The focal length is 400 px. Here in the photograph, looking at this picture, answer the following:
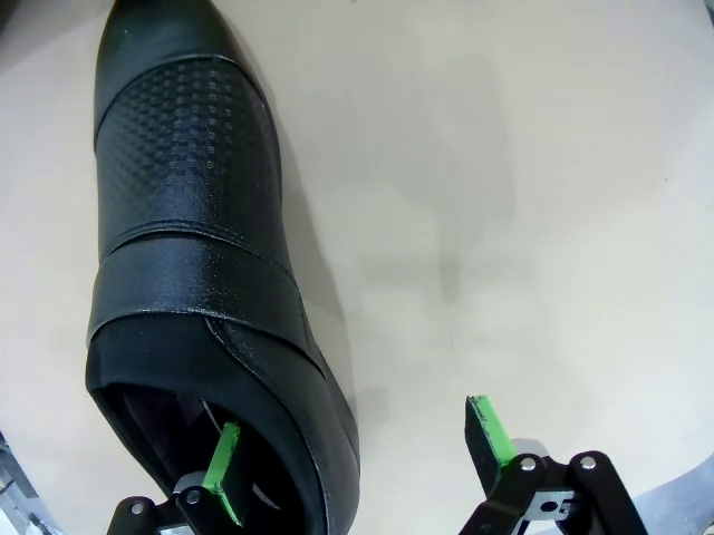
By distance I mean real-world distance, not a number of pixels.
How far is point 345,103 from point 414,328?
4.30 inches

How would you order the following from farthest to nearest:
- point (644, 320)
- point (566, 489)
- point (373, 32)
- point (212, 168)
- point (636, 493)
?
point (636, 493), point (644, 320), point (373, 32), point (212, 168), point (566, 489)

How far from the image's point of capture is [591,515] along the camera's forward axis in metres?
0.071

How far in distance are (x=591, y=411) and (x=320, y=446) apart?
0.167m

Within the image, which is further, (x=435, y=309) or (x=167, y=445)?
(x=435, y=309)

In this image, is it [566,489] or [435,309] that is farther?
[435,309]

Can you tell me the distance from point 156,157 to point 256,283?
53mm

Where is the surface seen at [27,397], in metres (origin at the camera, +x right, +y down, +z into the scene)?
(-0.253, 0.094, 0.226)

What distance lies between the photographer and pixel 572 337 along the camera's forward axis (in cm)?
18.7

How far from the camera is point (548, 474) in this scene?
8.7 centimetres

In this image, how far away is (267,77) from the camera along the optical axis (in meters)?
0.168

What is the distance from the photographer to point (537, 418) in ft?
0.653

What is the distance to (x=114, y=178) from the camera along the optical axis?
0.402ft

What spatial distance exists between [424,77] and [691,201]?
6.35 inches

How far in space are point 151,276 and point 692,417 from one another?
0.316 meters

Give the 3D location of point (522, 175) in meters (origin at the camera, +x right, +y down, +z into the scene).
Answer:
(0.076, -0.046, 0.171)

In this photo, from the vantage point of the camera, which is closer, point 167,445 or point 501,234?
point 167,445

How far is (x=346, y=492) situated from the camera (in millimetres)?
134

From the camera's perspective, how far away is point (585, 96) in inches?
6.30

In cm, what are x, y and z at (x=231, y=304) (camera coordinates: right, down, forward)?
(-3.3, 0.8, 10.4)

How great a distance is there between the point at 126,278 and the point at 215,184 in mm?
39

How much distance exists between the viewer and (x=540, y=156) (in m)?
0.169

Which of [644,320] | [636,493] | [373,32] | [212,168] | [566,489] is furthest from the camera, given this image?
[636,493]
